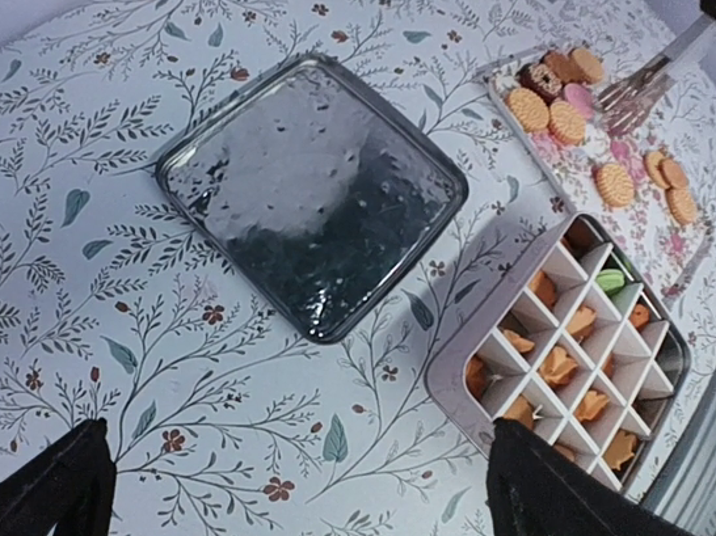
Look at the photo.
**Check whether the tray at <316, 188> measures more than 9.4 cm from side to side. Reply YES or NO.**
YES.

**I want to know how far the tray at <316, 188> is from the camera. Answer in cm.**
Approx. 33.3 cm.

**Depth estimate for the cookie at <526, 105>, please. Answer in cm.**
Approx. 38.0 cm.

